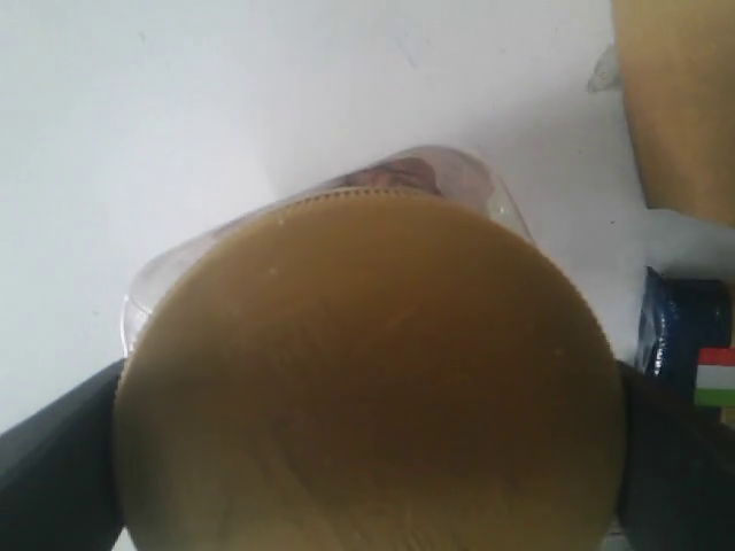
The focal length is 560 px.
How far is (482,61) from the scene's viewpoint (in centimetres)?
27.3

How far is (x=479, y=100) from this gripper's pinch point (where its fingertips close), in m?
0.197

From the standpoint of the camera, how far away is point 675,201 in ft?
0.817

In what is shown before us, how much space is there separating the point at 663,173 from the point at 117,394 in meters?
0.245

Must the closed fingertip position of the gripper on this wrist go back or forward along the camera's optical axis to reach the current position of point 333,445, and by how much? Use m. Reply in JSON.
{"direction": "back", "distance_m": 0.044}

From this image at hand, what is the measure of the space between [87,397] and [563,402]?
0.068m

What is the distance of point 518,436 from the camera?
7.8cm

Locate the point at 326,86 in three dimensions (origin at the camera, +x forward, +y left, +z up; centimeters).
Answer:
(27.8, 1.9, 8.0)

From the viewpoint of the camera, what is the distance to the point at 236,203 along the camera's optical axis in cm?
29.2

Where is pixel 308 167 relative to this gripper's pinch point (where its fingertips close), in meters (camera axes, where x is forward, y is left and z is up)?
(0.167, 0.031, 0.074)

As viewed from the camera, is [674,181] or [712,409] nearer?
[674,181]

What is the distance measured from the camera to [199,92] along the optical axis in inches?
11.03

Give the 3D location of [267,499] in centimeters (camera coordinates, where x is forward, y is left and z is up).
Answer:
(7.3, 1.3, -3.2)

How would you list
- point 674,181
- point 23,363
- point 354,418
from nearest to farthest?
point 354,418
point 674,181
point 23,363

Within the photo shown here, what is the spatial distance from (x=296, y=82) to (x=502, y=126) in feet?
0.339

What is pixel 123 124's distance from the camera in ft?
0.934

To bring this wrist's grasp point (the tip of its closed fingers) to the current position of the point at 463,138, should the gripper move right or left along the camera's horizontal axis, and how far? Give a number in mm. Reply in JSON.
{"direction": "right", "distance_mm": 47}

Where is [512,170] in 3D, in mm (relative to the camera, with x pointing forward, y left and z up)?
(284, -73, 40)

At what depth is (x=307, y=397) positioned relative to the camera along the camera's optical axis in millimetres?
77

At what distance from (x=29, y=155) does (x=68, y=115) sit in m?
0.030

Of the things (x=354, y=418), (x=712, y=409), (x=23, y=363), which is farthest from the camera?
(x=23, y=363)

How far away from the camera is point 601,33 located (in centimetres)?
26.7

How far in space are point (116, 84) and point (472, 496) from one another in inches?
10.73

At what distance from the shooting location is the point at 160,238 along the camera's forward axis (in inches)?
11.69

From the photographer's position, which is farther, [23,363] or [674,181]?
[23,363]

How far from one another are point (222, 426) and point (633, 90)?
250 millimetres

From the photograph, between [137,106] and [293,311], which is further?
[137,106]
